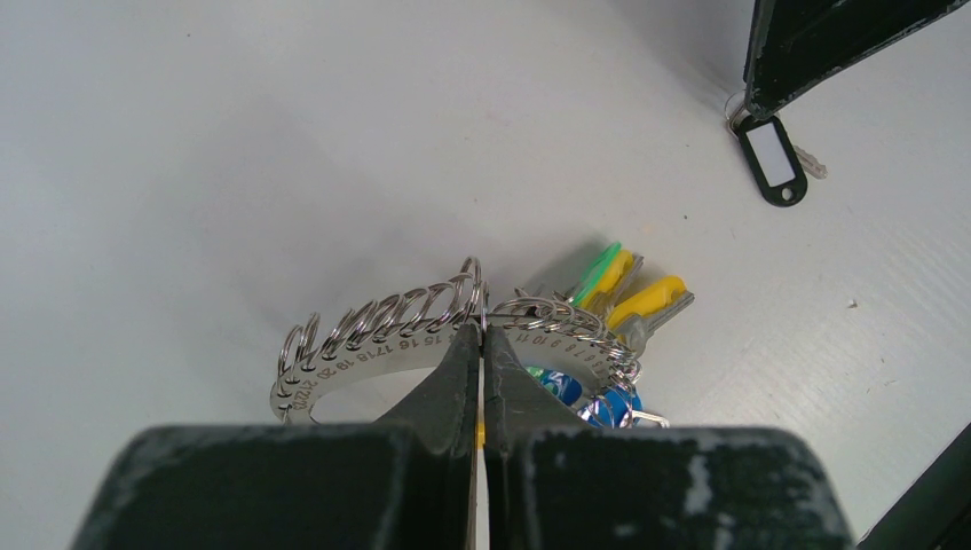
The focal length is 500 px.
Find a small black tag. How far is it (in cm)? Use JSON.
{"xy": [766, 146], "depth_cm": 24.0}
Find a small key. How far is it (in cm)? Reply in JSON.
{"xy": [638, 327], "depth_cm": 21.8}
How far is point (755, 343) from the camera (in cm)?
22.7
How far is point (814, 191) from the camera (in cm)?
23.7
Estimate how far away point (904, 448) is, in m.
0.22
